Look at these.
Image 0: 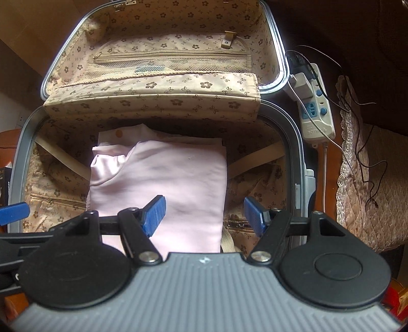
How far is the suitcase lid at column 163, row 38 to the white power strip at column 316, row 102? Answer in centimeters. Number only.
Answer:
39.5
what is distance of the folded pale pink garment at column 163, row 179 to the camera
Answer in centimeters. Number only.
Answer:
25.8
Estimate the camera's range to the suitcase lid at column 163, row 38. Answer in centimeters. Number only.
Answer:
40.3
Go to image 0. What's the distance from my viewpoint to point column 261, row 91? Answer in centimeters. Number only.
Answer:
24.0
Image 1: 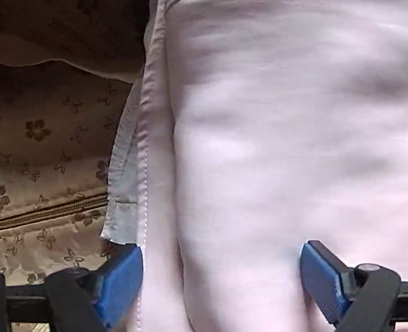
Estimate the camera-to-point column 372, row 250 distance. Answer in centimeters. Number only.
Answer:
15.4
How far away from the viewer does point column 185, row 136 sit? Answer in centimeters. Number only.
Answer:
17.0
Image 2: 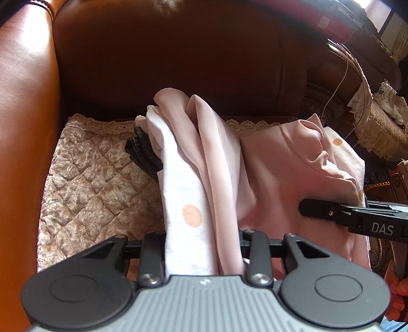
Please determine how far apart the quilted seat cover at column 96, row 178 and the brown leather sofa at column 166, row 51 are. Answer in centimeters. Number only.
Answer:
22.3
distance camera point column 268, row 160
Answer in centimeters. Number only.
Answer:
21.8
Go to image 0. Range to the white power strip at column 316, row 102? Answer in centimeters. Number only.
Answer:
29.9
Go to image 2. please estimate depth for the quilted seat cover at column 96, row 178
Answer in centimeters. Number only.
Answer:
23.4
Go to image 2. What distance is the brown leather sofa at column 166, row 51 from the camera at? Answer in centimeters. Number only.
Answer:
25.2
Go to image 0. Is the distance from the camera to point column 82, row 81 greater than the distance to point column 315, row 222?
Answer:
yes
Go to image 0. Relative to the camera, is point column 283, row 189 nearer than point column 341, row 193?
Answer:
yes
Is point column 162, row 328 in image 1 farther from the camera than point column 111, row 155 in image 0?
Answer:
no
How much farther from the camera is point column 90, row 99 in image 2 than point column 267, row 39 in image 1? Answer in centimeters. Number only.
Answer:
9.3
